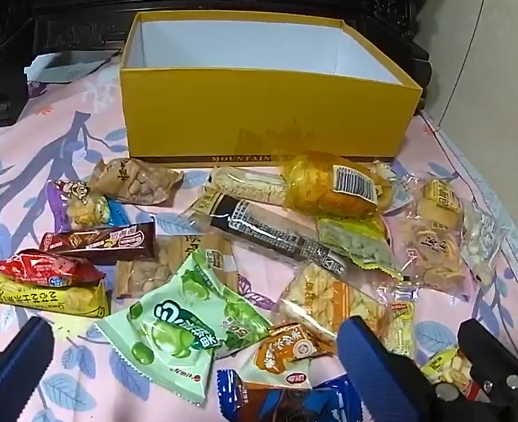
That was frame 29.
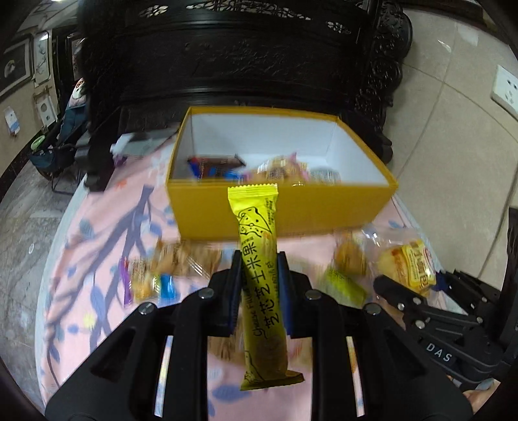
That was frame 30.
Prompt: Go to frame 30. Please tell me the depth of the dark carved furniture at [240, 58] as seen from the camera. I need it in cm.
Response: Approximately 35.7 cm

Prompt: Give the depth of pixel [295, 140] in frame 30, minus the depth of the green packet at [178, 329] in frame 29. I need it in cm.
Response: 20.1 cm

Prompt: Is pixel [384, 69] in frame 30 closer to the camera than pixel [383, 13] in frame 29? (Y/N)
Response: Y

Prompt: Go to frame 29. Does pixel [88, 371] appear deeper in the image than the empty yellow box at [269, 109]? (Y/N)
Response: N

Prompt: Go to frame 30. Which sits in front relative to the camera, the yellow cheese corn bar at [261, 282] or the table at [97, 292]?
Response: The yellow cheese corn bar

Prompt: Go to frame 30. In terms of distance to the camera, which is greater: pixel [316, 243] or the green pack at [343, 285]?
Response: Pixel [316, 243]

